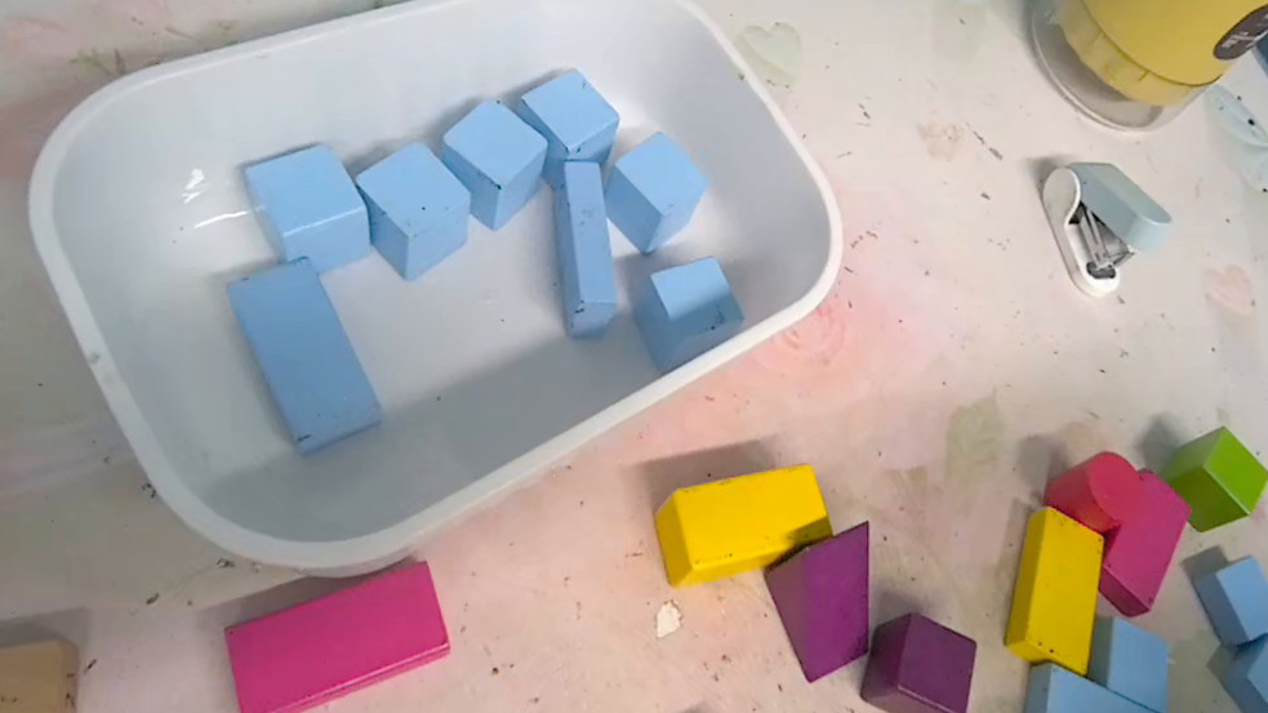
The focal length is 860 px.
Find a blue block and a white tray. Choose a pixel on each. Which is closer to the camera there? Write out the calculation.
Blue block: pixel (324, 397), depth ≈ 29.3 cm
White tray: pixel (497, 391), depth ≈ 32.8 cm
Depths: 29.3 < 32.8
Answer: blue block
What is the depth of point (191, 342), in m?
0.297
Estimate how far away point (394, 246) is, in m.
0.321
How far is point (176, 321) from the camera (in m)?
0.298
